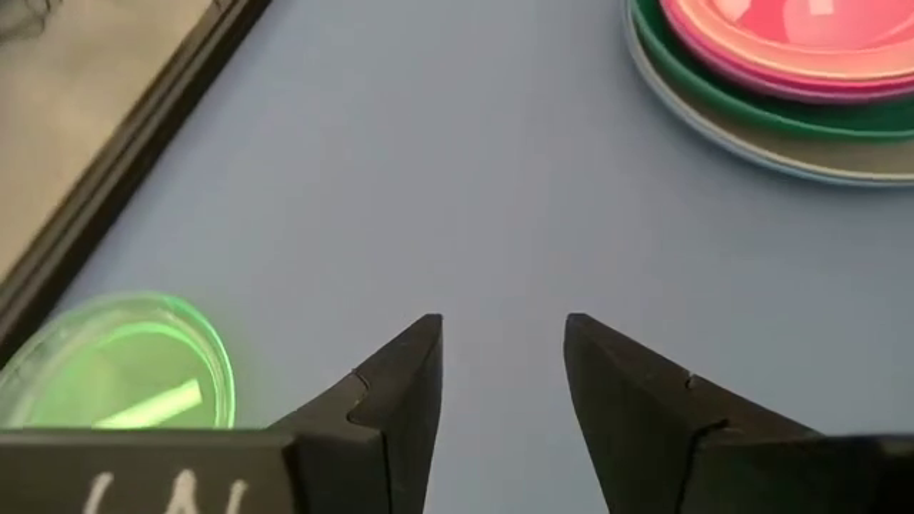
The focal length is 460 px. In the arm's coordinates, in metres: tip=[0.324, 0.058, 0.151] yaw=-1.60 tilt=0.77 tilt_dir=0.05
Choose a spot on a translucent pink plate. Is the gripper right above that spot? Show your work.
Translucent pink plate: at (826, 42)
Where the gripper would land: (503, 413)
Error right in the image ≈ 0.207 m
Error up in the image ≈ 0.213 m
Image right, in the arm's axes = (cos(yaw), sin(yaw)) = (cos(-1.60), sin(-1.60)) = (-0.029, -1.000)
Image up, in the arm's axes = (-sin(yaw), cos(yaw)) = (1.000, -0.029)
Move = error right · image right + error up · image up = 0.207 · (-0.029, -1.000) + 0.213 · (1.000, -0.029) = (0.207, -0.213) m
Target = tip + move = (0.324, 0.058) + (0.207, -0.213) = (0.531, -0.155) m
Length of the move = √(0.207² + (-0.213)²) = 0.297 m
Lined up (within 0.02 m)? 0.297 ≥ 0.02, so no
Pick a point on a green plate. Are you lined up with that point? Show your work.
Green plate: at (880, 122)
Where the gripper would land: (503, 413)
Error right in the image ≈ 0.217 m
Error up in the image ≈ 0.149 m
Image right, in the arm's axes = (cos(yaw), sin(yaw)) = (cos(-1.60), sin(-1.60)) = (-0.029, -1.000)
Image up, in the arm's axes = (-sin(yaw), cos(yaw)) = (1.000, -0.029)
Move = error right · image right + error up · image up = 0.217 · (-0.029, -1.000) + 0.149 · (1.000, -0.029) = (0.143, -0.221) m
Target = tip + move = (0.324, 0.058) + (0.143, -0.221) = (0.467, -0.163) m
Length of the move = √(0.143² + (-0.221)²) = 0.263 m
Lined up (within 0.02 m)? 0.263 ≥ 0.02, so no
